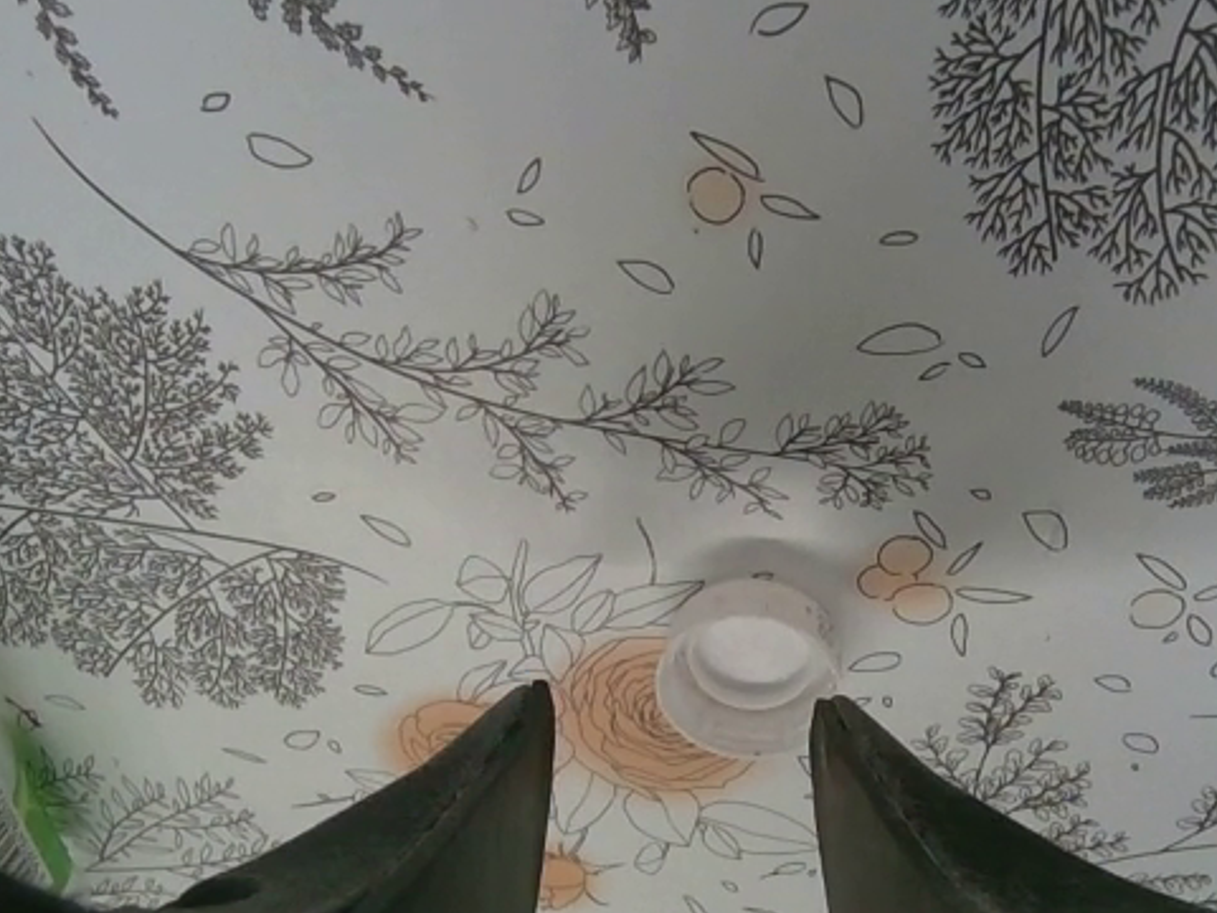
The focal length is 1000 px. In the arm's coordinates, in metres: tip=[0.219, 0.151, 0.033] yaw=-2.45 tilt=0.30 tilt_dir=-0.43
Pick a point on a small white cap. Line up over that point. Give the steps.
Small white cap: pixel (746, 665)
Where the gripper would land: (697, 638)
Gap right in the image ≈ 0.008 m
Gap up in the image ≈ -0.006 m
Image right, in the arm's axes = (cos(yaw), sin(yaw)) = (cos(-2.45), sin(-2.45)) = (-0.770, -0.638)
Image up, in the arm's axes = (-sin(yaw), cos(yaw)) = (0.638, -0.770)
Move = gap right × image right + gap up × image up = 0.008 × (-0.770, -0.638) + (-0.006) × (0.638, -0.770) = (-0.010, 0.000) m
Goal = tip + move = (0.219, 0.151) + (-0.010, 0.000) = (0.209, 0.151) m
Distance to move = √((-0.010)² + 0.000²) = 0.010 m
Lined up to begin with (within 0.02 m)? 0.010 < 0.02, so yes
